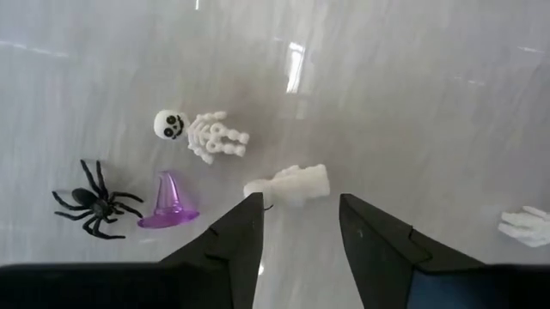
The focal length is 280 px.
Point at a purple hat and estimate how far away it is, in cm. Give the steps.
Pixel: (168, 202)
Edges: (157, 200), (194, 218)
Size in the image = sqrt((194 - 157)**2 + (218 - 200)**2) = 41 px
Real size ~ 1.8 cm
Depth = focal length * real size / size in the image = 280 * 1.8 / 41 = 12.3 cm
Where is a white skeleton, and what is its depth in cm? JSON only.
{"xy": [204, 136], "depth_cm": 10.6}
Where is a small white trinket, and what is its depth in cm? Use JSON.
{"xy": [289, 185], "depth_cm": 11.4}
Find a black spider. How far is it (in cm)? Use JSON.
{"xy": [94, 206], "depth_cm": 11.0}
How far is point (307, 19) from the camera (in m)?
0.11
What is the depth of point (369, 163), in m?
0.13
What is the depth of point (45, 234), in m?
0.11
